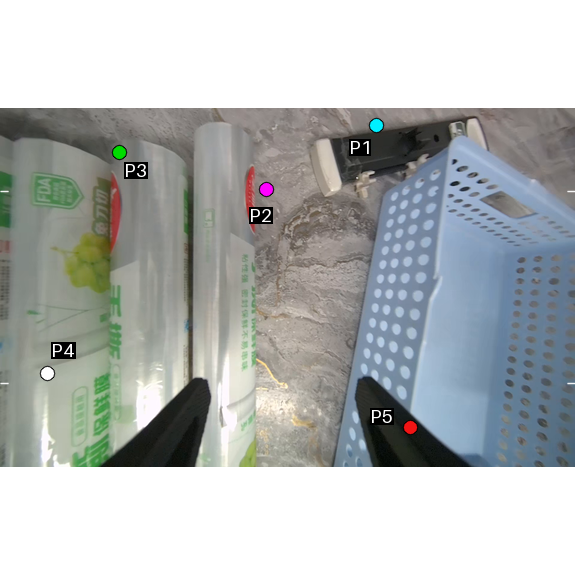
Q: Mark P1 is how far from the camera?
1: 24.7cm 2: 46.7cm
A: 1
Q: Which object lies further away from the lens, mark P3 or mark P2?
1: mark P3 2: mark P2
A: 2
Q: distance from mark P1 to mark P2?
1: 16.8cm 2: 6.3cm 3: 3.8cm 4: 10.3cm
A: 1
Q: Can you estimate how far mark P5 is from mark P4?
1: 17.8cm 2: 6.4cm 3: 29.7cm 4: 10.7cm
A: 1
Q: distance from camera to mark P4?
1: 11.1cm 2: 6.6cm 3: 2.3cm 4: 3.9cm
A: 1
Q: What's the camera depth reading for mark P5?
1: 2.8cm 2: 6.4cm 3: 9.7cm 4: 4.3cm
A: 2
